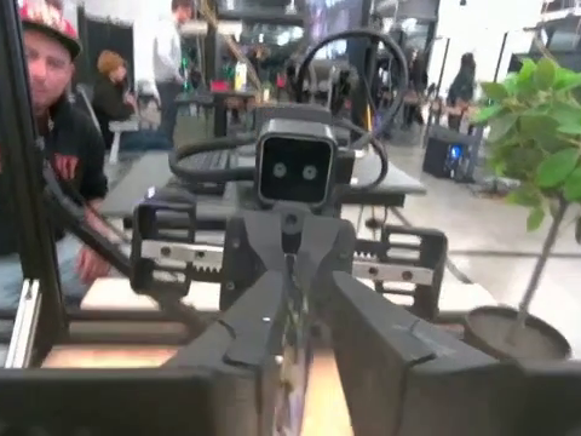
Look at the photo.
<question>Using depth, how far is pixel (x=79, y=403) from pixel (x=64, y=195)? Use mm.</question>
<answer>I get 532 mm.</answer>
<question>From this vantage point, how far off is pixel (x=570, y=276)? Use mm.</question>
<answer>The camera is 2822 mm from pixel (x=570, y=276).</answer>
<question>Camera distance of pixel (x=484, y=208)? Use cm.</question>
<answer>Pixel (x=484, y=208) sits about 411.8 cm away.</answer>
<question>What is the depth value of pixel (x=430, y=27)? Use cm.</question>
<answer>Depth: 495.1 cm.</answer>
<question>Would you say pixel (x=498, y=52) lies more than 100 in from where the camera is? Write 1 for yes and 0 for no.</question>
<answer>1</answer>
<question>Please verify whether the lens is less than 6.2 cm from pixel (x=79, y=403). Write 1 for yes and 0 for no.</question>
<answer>1</answer>
